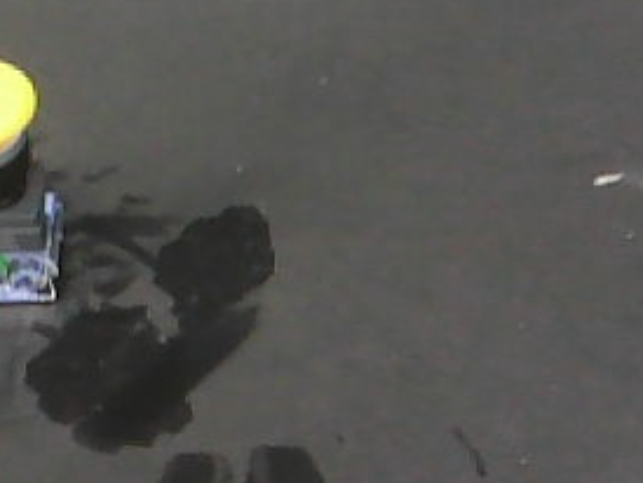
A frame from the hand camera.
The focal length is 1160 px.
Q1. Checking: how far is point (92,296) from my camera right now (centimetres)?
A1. Around 37.3 cm.

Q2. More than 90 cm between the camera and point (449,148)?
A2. No

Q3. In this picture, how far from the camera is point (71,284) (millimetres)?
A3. Roughly 377 mm.

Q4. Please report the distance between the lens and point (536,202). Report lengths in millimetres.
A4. 408 mm.

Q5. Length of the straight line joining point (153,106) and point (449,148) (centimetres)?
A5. Close to 11.2 cm.

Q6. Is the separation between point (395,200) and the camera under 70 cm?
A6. Yes

